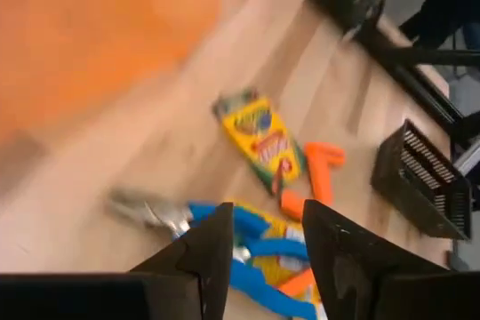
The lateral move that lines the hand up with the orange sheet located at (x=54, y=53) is 171 mm to the left.
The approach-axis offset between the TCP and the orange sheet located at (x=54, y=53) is 159 mm.
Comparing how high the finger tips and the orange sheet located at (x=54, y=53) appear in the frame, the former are lower.
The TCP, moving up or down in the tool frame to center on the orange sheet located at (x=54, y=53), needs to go 60 mm up.
